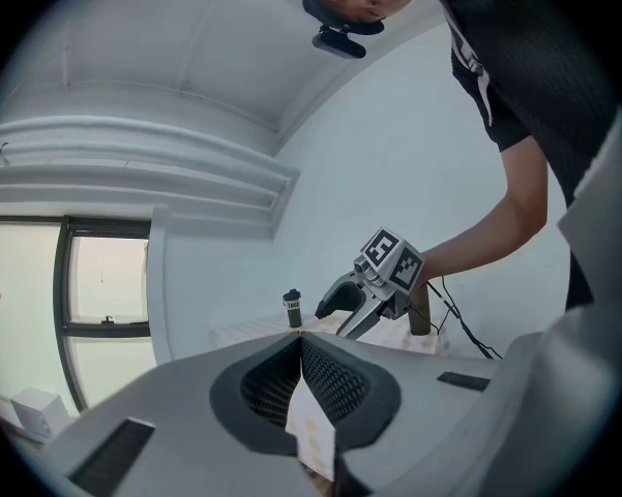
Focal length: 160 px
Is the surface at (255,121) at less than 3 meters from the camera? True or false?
True.
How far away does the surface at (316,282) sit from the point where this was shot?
Approximately 1.08 meters.
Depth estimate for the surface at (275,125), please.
Approximately 1.81 meters.
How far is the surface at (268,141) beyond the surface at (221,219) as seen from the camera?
Approximately 0.46 meters.
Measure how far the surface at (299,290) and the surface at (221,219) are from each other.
Approximately 0.91 meters.
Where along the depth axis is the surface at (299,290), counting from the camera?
Approximately 1.21 meters.
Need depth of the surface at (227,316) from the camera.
Approximately 1.07 meters.
